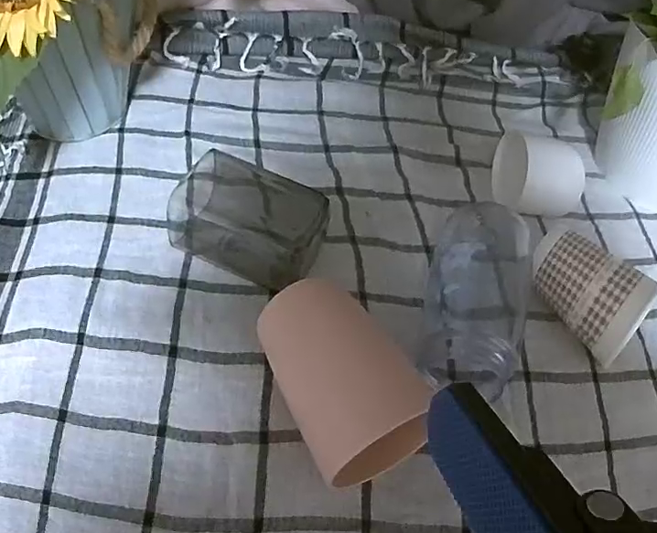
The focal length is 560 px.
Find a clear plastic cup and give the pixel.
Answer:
(476, 290)

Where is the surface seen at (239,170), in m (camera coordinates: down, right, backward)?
(-0.065, -0.060, -0.374)

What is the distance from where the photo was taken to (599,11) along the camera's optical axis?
58.3 cm

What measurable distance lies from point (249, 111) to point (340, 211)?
0.145m

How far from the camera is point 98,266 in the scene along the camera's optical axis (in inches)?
14.62

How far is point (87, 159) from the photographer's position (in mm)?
437

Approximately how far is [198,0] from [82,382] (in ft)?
1.306

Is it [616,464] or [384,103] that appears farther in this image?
[384,103]

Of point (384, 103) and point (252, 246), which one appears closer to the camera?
point (252, 246)

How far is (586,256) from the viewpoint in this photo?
0.371 metres

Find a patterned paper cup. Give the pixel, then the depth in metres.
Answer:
(595, 285), 0.357 metres

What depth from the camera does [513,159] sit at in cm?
44.5

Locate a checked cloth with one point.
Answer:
[169,523]

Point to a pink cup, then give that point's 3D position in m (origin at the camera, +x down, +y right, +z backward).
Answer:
(343, 381), at (0.057, 0.009, -0.279)

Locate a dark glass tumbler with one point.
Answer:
(247, 217)

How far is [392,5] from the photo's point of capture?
0.539m

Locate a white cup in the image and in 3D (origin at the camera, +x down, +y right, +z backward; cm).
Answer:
[540,174], at (-6.9, 17.1, -42.2)

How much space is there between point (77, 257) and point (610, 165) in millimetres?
494

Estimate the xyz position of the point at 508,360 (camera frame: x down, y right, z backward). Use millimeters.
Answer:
(61, 119, -351)

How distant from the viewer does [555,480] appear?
0.277 ft

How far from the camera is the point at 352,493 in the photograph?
1.003 ft

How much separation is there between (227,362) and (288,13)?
1.222ft

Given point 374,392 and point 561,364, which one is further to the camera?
point 561,364
